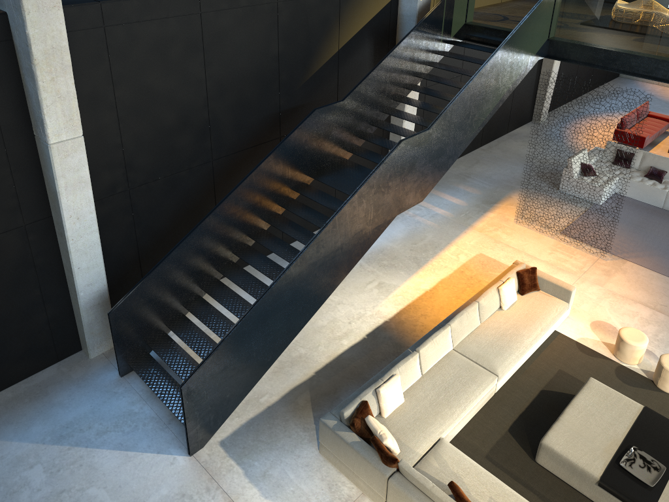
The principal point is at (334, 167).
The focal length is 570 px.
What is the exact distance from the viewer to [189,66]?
816 cm

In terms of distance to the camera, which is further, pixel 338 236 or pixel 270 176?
pixel 270 176

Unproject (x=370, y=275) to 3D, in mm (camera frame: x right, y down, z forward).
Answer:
(644, 1921, 10175)

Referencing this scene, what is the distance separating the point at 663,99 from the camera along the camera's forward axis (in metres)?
19.5

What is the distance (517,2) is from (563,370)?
8985 millimetres

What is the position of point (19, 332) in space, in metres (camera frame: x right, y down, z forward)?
(-4.17, 2.19, 7.60)

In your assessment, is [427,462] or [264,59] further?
[264,59]

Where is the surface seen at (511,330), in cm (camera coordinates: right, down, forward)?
(259, 239, 838)

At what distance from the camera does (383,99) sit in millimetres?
10197

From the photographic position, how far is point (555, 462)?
6.63 m

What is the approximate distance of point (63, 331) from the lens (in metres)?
8.06

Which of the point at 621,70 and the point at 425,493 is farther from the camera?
the point at 621,70

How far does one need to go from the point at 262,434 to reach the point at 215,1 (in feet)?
19.1

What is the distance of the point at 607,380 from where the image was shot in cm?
805

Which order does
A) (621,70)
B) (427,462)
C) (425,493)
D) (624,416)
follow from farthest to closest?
(621,70) → (624,416) → (427,462) → (425,493)

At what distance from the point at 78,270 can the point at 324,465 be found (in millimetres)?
3985

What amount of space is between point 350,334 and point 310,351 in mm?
710

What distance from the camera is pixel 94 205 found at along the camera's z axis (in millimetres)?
7386

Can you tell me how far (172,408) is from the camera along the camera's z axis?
7.29 m

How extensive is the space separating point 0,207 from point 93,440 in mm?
3055

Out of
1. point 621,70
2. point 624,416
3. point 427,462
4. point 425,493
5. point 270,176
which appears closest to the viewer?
point 425,493

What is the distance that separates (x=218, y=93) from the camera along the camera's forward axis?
8.68 metres

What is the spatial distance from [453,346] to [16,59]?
21.8 feet
